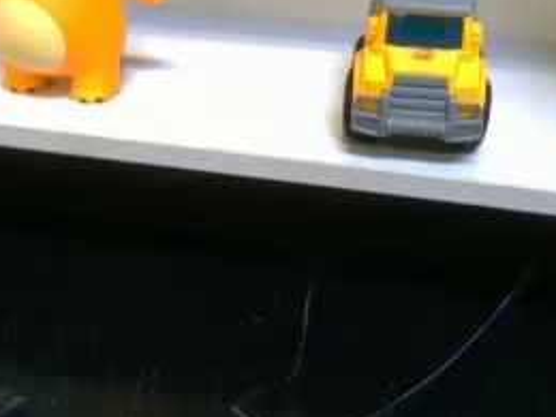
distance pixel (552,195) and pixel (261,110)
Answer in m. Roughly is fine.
0.15 metres.
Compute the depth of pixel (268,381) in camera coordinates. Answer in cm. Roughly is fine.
31 centimetres.
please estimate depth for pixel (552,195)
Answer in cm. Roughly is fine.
28 centimetres.
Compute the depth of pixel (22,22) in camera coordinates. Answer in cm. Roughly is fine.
33 centimetres.
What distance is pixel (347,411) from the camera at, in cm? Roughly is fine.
30 centimetres.
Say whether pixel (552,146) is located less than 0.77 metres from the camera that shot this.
Yes.
